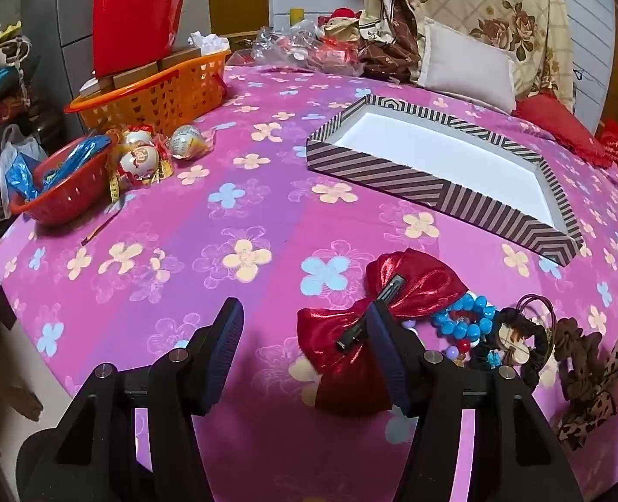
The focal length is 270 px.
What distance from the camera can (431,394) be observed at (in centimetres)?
6.1

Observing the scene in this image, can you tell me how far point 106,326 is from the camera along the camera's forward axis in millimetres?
158

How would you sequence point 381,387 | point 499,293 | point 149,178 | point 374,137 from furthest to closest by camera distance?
point 374,137, point 149,178, point 499,293, point 381,387

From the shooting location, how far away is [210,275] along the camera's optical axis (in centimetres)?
19.6

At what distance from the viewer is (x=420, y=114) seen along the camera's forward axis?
0.359m

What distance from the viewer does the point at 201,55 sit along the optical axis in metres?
0.369

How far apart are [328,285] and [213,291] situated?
84 millimetres

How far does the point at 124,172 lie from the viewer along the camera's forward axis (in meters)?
0.255

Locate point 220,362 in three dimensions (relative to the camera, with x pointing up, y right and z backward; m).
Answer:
(-0.039, -0.031, -0.084)

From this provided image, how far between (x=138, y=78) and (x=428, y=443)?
0.457m

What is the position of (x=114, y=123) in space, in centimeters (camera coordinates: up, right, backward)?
(18.4, -28.3, -27.8)

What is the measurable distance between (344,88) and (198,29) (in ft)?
3.719

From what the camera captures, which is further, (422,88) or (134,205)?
(422,88)

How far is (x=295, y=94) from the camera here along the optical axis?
1.628 feet

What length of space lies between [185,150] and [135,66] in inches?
7.79

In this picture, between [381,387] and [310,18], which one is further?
[310,18]

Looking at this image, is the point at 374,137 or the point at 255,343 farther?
the point at 374,137

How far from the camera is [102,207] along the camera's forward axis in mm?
254

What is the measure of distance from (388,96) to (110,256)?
24.05 inches

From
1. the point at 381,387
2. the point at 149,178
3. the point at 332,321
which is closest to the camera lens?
the point at 381,387

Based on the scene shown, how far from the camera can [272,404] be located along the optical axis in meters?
0.135

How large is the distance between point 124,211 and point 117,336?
158 millimetres

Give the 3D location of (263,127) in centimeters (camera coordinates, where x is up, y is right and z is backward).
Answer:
(17.4, -6.4, -34.6)
